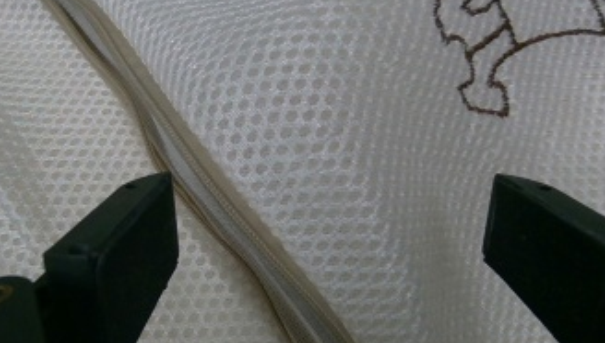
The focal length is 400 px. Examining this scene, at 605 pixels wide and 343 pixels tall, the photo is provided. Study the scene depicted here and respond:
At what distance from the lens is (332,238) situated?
123 mm

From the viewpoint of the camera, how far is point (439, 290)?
0.422ft

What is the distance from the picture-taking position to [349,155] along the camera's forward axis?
0.414ft

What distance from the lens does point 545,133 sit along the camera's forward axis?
0.144m

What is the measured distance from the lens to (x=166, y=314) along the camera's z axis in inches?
4.83

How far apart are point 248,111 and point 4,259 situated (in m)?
0.081

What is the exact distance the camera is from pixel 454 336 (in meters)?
0.127

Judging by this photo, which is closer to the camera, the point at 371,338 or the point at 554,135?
the point at 371,338

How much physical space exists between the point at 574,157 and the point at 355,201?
0.262 ft

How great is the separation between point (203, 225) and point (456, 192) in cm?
8.3

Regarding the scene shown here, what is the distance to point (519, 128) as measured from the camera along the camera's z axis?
145 millimetres

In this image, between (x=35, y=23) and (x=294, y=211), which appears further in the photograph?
(x=35, y=23)

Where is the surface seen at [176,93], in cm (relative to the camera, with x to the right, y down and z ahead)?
(-4.2, -2.6, 13.3)

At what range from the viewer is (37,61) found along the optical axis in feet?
0.487

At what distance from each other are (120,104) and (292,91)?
2.54 inches

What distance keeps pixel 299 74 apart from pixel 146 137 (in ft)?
0.192

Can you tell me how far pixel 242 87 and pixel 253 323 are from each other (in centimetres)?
7.6

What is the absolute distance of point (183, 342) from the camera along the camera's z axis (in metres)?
0.126

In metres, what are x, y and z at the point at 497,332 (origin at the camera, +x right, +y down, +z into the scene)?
(0.061, 0.051, 0.126)

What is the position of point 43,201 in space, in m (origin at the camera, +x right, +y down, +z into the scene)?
(-0.085, 0.010, 0.128)
